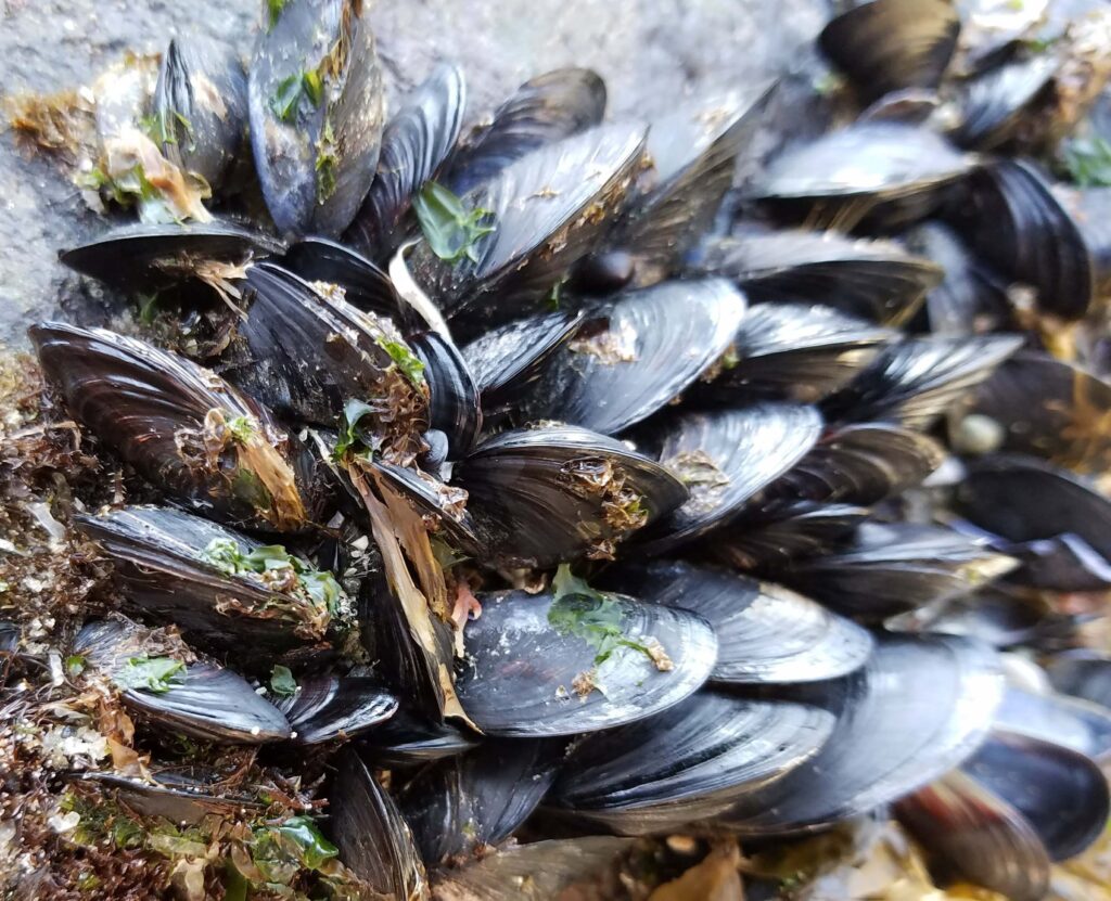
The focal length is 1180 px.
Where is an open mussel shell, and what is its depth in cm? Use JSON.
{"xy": [183, 427], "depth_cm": 14.4}
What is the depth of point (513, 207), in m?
0.172
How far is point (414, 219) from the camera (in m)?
0.174
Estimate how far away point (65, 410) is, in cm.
14.9
